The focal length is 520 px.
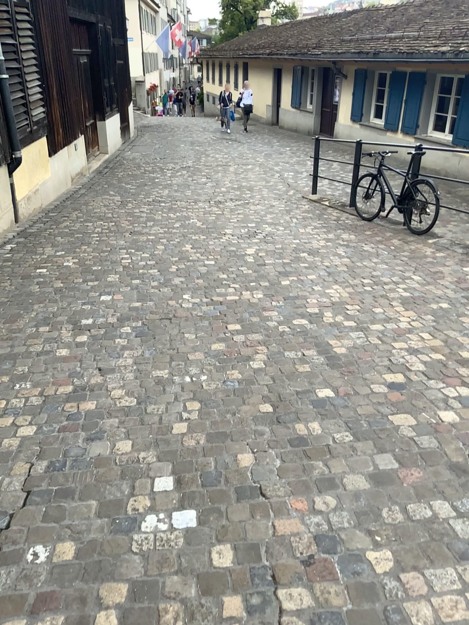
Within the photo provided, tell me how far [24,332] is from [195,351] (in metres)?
1.26

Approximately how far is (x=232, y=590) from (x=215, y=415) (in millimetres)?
1036

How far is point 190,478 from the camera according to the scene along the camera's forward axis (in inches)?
84.2

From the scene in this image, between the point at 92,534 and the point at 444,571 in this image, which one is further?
the point at 92,534

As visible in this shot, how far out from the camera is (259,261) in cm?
494

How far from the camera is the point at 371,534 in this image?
1822 millimetres

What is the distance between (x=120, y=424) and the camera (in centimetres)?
253

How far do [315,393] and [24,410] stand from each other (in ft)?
5.00

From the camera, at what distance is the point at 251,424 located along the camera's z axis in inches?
98.7

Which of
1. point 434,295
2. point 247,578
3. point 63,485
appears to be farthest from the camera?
point 434,295

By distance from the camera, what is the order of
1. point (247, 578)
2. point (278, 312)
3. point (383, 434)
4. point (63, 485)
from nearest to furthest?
point (247, 578)
point (63, 485)
point (383, 434)
point (278, 312)

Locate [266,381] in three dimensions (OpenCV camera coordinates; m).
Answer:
(0.19, 0.42, 2.93)

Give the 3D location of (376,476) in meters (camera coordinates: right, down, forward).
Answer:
(0.58, 0.70, 2.12)

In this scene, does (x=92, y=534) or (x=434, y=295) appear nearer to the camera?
(x=92, y=534)

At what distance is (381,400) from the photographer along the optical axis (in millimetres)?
2689

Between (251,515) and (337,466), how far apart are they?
46 centimetres

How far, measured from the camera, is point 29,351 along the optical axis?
3332mm

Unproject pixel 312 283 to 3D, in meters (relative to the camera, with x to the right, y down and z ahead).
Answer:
(0.68, -0.19, 4.42)

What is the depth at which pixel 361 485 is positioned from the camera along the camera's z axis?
2.06 m

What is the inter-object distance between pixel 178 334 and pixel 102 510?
66.5 inches

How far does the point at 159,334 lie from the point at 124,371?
54 cm

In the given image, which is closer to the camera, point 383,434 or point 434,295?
point 383,434

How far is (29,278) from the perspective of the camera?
472cm
